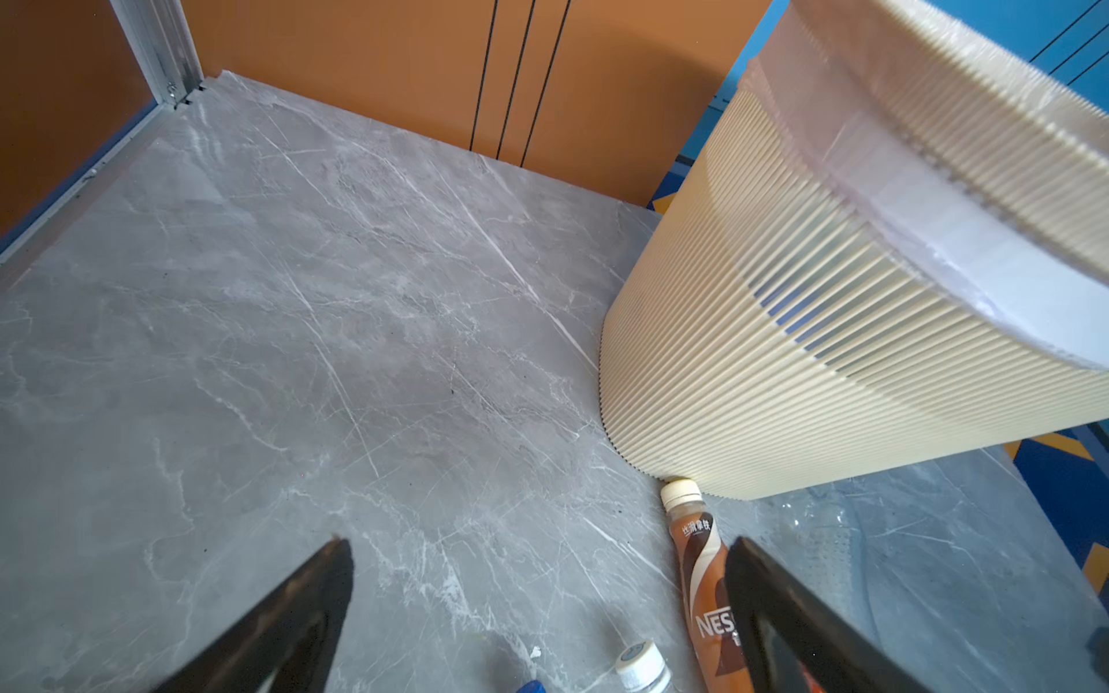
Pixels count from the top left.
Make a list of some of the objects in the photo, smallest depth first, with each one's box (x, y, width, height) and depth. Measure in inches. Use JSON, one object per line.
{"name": "cream ribbed bin", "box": [600, 0, 509, 498], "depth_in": 5.9}
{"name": "brown Nestle bottle", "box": [660, 479, 93, 214], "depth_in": 11.7}
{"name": "clear plastic bottle", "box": [769, 485, 111, 161], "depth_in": 15.0}

